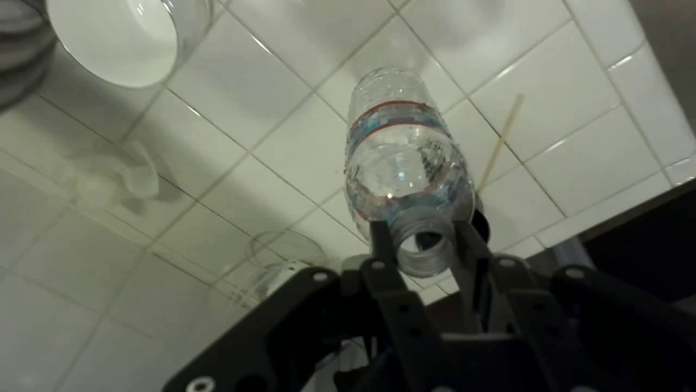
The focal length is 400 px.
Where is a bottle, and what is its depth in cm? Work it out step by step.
Pixel: (400, 163)
Edges: (348, 203), (457, 144)
Span in pixels = √((457 − 348)² + (203 − 144)²) = 124 px
Real span ≈ 6.1 cm
Depth = focal length × real span ÷ span in pixels = 400 × 6.1 ÷ 124 = 19.7 cm
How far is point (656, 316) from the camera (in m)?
0.100
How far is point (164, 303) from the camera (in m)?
0.553
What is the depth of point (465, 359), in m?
0.088
